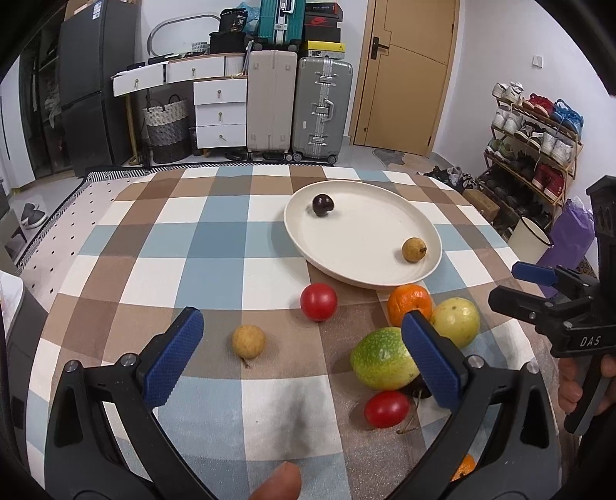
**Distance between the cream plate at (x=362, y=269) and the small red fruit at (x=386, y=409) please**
roughly 15.0 cm

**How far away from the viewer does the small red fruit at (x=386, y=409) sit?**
roughly 11.7 cm

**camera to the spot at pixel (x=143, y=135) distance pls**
roughly 145.9 cm

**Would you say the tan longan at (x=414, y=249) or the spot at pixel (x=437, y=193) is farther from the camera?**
the spot at pixel (x=437, y=193)

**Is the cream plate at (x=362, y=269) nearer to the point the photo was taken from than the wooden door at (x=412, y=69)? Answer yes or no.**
yes

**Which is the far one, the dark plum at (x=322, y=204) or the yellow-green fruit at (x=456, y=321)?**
the dark plum

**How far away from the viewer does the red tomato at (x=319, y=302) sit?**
roughly 18.3 cm

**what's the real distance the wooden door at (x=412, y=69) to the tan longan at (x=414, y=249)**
roughly 218.1 cm

